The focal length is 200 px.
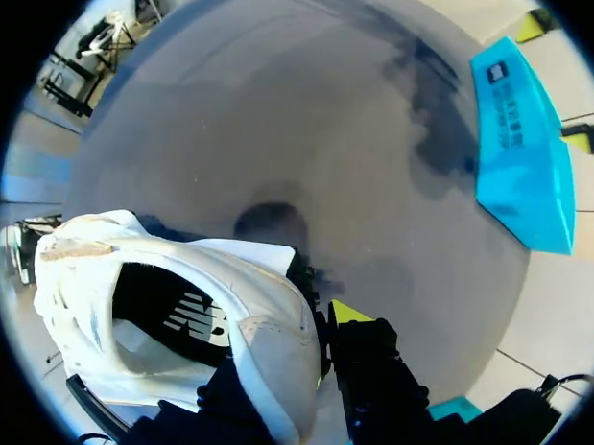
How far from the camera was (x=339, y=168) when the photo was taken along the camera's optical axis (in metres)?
0.193

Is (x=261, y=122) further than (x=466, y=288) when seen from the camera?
No

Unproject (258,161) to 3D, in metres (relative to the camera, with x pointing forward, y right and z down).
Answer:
(0.188, -0.038, -0.059)

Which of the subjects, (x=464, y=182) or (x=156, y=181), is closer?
(x=156, y=181)

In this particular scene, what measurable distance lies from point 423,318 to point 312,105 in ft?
0.964

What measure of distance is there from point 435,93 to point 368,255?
0.260 metres

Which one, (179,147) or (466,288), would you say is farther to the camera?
(466,288)

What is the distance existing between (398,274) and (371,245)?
0.051 metres

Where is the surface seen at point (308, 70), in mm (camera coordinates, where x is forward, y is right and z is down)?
(188, 9, -179)

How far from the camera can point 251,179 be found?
0.617ft

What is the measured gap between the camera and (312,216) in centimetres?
19.2

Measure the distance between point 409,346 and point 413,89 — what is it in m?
0.354

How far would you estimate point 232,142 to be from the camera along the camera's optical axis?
18.6 cm

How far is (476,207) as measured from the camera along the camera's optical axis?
20.7cm

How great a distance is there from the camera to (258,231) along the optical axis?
0.622ft

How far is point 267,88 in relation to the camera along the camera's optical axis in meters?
0.186

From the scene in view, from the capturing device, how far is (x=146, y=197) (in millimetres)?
180
